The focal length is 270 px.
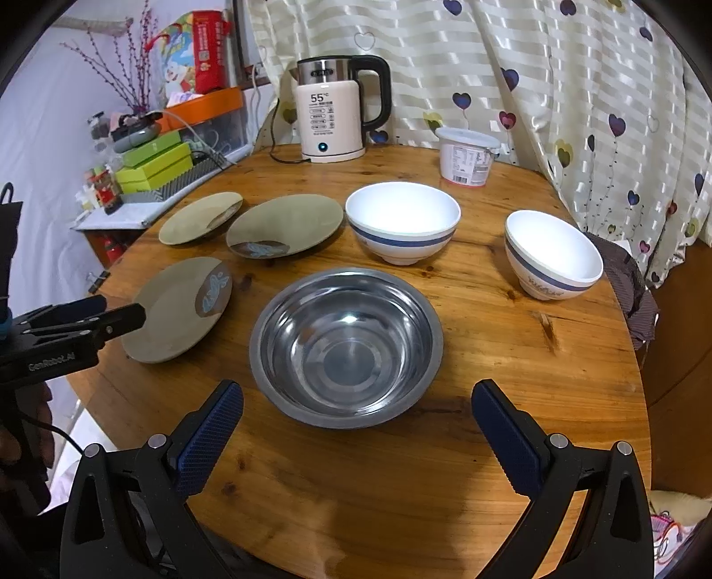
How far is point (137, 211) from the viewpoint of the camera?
1.634 feet

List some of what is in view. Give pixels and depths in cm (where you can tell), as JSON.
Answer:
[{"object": "steel bowl", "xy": [346, 346], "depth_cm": 21.2}, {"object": "lidded white tub", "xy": [467, 156], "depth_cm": 37.4}, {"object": "blue band", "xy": [403, 242]}, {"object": "electric kettle", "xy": [332, 118], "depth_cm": 45.5}]

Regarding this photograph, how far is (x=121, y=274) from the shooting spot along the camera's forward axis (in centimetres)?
32.0

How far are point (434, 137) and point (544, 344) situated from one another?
590mm

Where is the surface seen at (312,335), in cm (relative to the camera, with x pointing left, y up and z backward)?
(3.4, -2.6, -21.4)

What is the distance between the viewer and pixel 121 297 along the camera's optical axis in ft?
0.93

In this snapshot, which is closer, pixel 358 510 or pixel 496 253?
pixel 358 510

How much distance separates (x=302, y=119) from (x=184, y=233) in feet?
1.09

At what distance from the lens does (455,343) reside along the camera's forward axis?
213mm

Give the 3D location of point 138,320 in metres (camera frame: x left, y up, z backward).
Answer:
(0.160, -0.014, -0.155)

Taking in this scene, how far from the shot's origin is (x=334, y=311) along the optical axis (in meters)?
0.22

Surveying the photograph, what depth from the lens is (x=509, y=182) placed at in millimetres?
451

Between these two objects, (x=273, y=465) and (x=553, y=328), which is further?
(x=553, y=328)

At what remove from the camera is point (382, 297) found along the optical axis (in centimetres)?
21.4

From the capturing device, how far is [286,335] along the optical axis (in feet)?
0.65

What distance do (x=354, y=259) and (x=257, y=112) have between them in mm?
762

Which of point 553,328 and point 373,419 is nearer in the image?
point 373,419

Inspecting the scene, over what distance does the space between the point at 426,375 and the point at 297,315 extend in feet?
0.35
